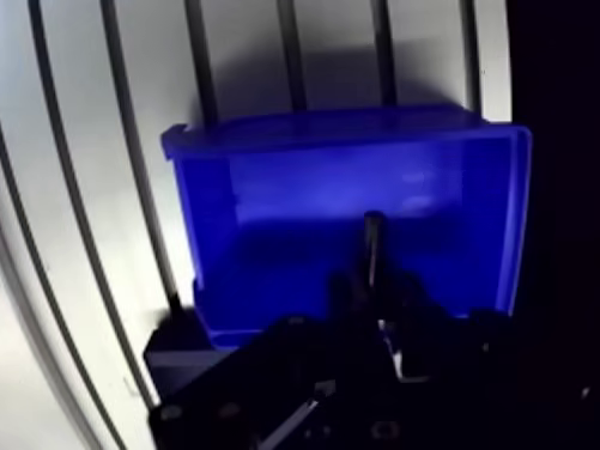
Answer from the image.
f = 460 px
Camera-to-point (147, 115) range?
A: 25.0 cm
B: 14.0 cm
A

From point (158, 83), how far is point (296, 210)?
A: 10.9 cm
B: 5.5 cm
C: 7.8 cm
A

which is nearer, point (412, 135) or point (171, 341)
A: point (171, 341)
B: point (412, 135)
B

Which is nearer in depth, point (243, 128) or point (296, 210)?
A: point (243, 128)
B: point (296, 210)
A

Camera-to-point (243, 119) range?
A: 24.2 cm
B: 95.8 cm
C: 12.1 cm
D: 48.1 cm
A

